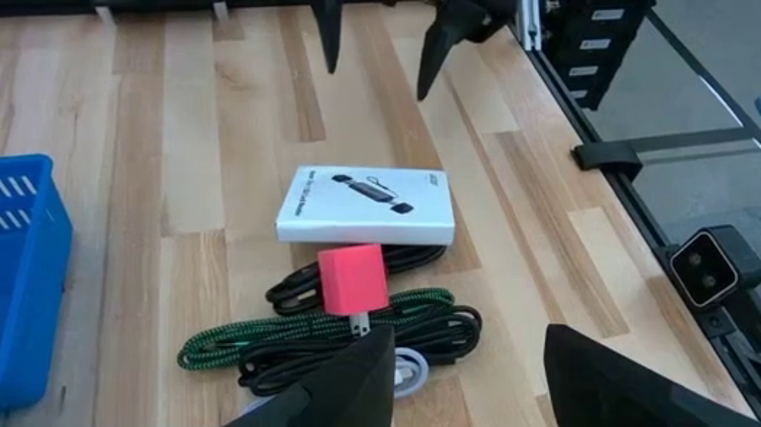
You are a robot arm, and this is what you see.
### Depth of the red plug from the viewer?
Roughly 0.27 m from the viewpoint.

### gripper axis vs the white box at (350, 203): inside 0.03 m? Yes or no?
no

### To grab the red plug, do I steer left or right?
Left, judging by the image.

### How far should the end effector advance along its axis to be level with the white box?
The white box is 0.22 m ahead.

